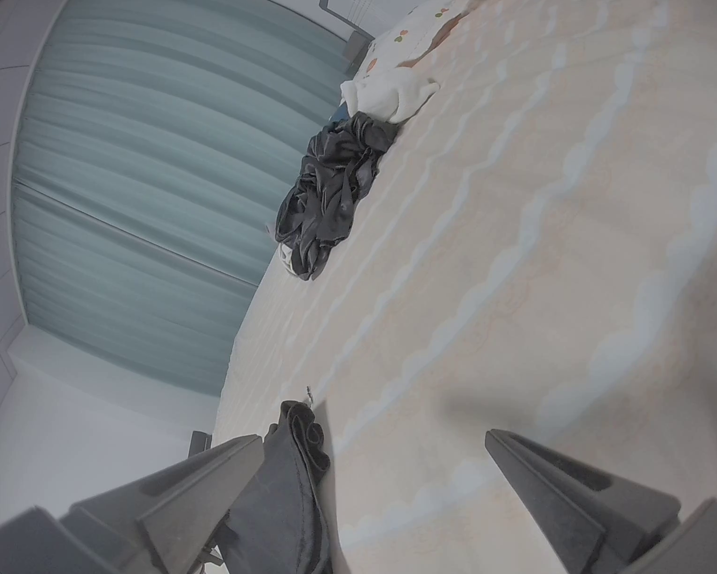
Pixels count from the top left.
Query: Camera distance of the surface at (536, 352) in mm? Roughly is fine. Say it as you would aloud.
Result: Ninety-two millimetres
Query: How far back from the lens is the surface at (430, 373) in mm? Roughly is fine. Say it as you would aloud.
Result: One hundred thirty-nine millimetres
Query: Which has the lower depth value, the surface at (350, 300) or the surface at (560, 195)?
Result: The surface at (560, 195)
